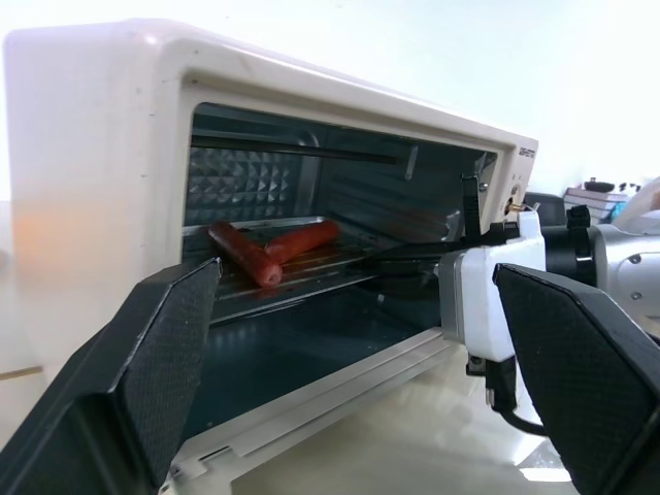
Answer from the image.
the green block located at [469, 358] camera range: can't see any green block
distance camera to point [562, 338]: 0.08 m
silvery sausage tray pixel: [308, 273]
more remote of point [553, 337] and point [133, 258]: point [133, 258]
